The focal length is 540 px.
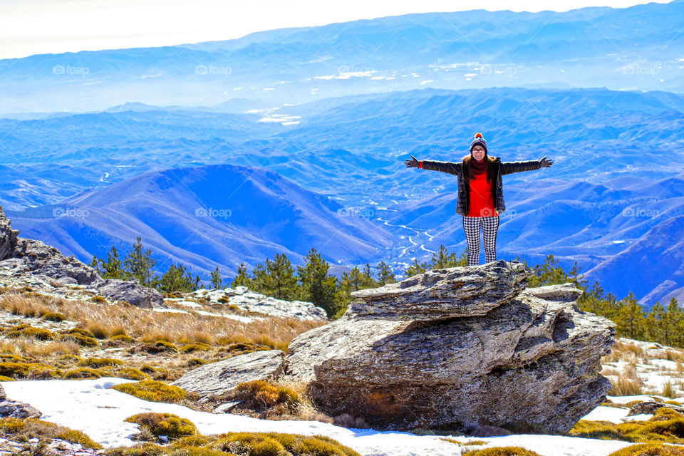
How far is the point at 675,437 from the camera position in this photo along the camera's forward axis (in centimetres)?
1222

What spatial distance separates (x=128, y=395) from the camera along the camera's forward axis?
12.4 metres

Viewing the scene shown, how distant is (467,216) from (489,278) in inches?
115

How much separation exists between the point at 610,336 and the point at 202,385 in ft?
36.8

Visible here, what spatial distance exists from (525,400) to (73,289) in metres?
26.5

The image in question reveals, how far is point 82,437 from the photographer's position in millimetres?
9062

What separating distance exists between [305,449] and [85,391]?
18.6ft

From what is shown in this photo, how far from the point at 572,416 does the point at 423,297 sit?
217 inches

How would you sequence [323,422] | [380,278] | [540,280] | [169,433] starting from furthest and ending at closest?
[380,278] > [540,280] > [323,422] > [169,433]

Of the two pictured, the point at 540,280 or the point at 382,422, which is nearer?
the point at 382,422

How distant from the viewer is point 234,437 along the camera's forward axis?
31.9 ft

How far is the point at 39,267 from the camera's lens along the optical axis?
33.7 meters

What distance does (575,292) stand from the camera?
16031mm

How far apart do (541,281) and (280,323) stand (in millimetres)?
29671

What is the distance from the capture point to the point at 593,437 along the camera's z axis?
12.6 metres

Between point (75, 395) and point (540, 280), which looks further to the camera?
point (540, 280)

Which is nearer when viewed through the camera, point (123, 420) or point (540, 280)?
point (123, 420)

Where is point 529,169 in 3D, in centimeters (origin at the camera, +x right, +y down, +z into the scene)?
(494, -155, 1417)

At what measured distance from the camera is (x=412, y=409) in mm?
12945

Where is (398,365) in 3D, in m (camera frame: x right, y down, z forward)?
(1.33, 3.22, 12.62)

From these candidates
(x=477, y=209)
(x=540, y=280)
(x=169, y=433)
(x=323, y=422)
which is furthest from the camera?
(x=540, y=280)

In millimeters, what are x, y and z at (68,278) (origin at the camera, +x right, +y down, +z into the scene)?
(-17135, 3150, 33750)

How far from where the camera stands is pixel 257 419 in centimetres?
1212
